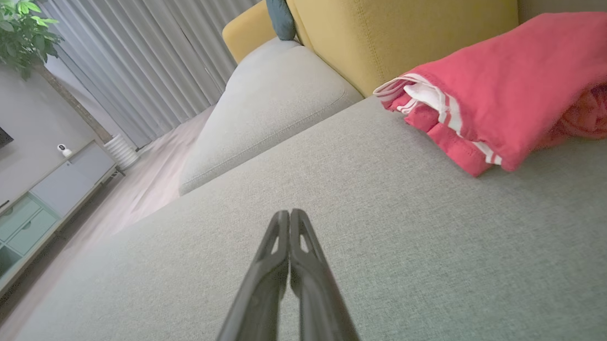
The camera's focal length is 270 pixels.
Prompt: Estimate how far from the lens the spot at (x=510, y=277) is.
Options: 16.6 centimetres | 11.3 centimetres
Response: 16.6 centimetres

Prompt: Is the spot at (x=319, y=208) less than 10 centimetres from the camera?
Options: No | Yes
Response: No

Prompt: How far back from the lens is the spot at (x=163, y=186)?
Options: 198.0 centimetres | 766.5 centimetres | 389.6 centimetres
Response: 198.0 centimetres

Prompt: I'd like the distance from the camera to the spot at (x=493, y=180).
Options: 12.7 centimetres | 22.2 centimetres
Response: 22.2 centimetres

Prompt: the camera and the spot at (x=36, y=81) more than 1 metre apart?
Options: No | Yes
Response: Yes

